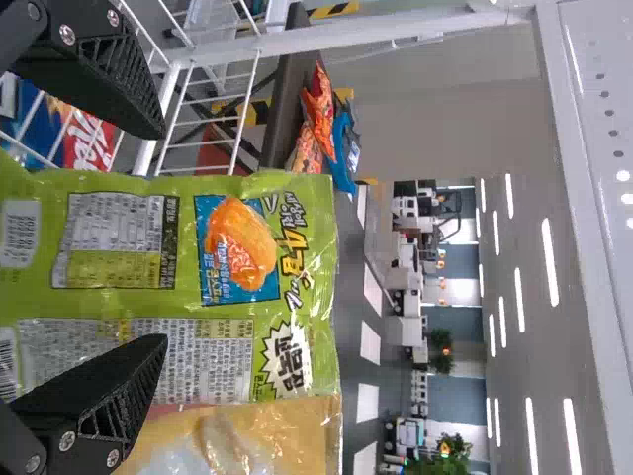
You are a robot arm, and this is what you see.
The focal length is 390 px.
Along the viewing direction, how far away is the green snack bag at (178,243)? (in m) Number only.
0.228
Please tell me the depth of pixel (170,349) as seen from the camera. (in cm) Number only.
22.8
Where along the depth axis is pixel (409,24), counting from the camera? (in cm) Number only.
33.6
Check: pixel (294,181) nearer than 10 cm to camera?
no
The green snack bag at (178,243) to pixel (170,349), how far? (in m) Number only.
0.063
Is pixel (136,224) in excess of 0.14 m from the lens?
yes
